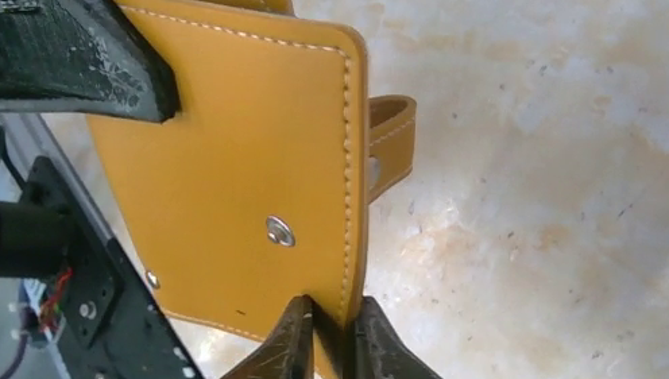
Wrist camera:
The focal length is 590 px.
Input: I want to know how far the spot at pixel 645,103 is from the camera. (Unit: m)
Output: around 0.226m
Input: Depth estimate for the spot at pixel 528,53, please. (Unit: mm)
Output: around 262mm
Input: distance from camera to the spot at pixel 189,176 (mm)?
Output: around 140mm
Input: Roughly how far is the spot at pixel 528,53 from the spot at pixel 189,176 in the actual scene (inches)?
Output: around 7.1in
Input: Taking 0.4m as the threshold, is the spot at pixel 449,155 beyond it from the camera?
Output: nope
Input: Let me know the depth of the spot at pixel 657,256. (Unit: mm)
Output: around 215mm
